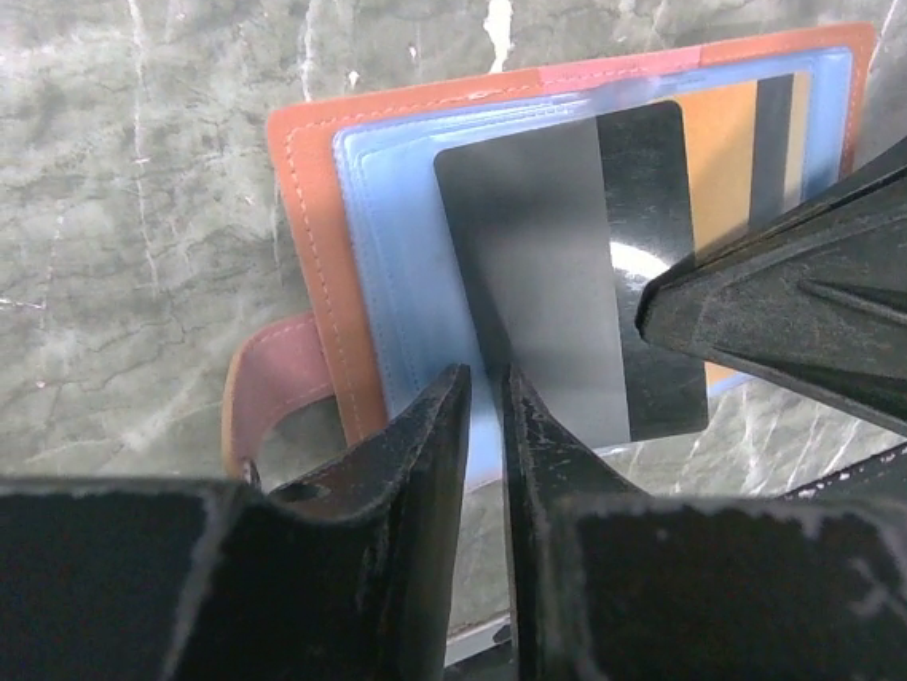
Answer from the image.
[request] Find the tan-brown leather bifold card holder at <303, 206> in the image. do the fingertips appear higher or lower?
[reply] In the image, the fingertips appear lower than the tan-brown leather bifold card holder at <303, 206>.
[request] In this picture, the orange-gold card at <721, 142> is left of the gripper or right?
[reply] It's right for the orange-gold card at <721, 142>.
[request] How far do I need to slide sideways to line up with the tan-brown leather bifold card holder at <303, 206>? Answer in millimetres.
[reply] About 43 millimetres to the left, I think.
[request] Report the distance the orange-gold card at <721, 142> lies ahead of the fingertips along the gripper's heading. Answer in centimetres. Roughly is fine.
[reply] Something like 5 centimetres.
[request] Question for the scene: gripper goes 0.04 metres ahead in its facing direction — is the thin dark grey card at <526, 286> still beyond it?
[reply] No.
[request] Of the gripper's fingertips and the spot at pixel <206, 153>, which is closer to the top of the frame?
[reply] The spot at pixel <206, 153> is closer to the top edge than the gripper's fingertips.
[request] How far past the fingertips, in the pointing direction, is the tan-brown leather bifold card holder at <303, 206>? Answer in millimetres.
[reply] It's 13 millimetres.
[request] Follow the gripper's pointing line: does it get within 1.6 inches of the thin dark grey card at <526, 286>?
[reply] Yes.
